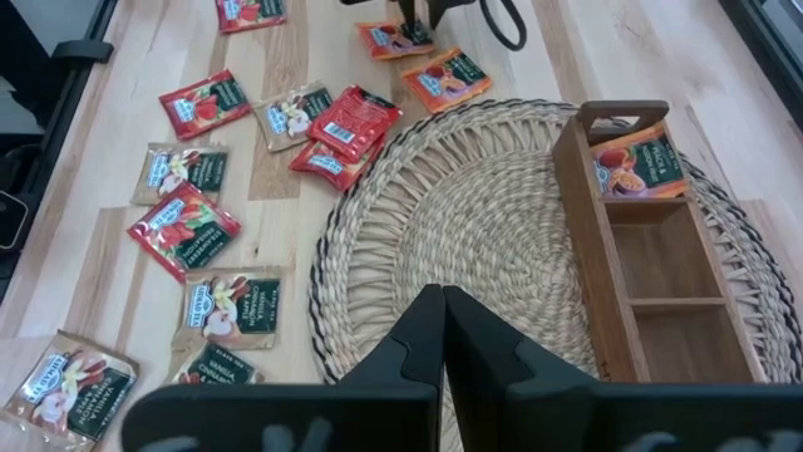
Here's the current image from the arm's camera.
### In the wrist view, how should the gripper be shifted to sit in line with the red sachet at (349, 126) in metres?
To face the red sachet at (349, 126) head-on, the hand should translate 0.062m to the left and 0.012m up.

### What's the approach-axis offset to the wooden tray at (668, 333) from the fingertips in metres?
The forward distance from the fingertips along the tool axis to the wooden tray at (668, 333) is 0.157m.

### Looking at the wrist camera feed, what's the up/down separation between the wooden tray at (668, 333) and the gripper's pointing line in metres?
Seen from the wrist camera, the wooden tray at (668, 333) sits off the gripper axis vertically, at 0.121m down.

### If I want the fingers aimed exactly at the orange peach tea sachet at (449, 79), how do I shift them without going forward in metres?
Aligning the claw with the orange peach tea sachet at (449, 79) in the gripper's own frame takes 0.037m to the right and 0.053m up.

